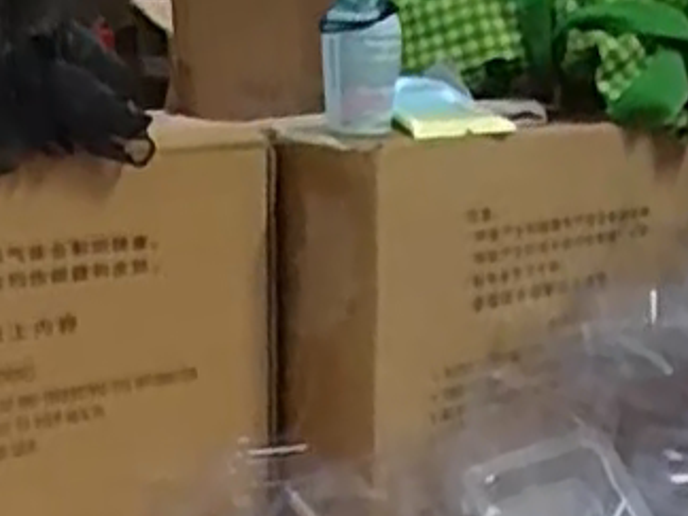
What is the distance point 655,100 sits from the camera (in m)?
0.724

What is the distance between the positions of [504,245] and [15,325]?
0.825 ft

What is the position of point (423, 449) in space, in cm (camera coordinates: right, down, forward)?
(4.0, 9.7, 66.6)

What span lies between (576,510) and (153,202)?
0.803ft

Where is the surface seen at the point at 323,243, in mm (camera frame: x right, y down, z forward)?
(-10, -7, 633)

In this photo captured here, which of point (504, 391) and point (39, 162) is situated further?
point (504, 391)

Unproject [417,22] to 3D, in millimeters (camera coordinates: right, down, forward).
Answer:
(43, -137, 760)

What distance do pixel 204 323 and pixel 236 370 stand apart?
0.030m

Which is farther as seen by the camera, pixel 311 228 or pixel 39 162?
pixel 311 228

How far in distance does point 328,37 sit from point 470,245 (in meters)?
0.127

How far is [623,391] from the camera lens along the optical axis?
2.365 feet

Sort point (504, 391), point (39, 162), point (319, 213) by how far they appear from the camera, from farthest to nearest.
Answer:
1. point (504, 391)
2. point (319, 213)
3. point (39, 162)

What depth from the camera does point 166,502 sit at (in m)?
0.644

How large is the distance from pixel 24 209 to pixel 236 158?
0.109 meters

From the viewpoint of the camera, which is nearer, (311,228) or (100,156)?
(100,156)

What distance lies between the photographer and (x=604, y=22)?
73.7 centimetres

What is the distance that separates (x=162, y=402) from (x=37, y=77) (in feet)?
0.565

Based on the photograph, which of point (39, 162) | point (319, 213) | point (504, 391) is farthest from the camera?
point (504, 391)

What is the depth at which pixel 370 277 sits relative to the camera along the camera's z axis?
62.4 cm

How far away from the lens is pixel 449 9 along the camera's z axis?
0.758m

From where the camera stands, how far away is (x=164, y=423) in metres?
0.641

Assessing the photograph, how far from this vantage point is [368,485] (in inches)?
24.70

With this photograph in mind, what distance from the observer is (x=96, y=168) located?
1.882 feet
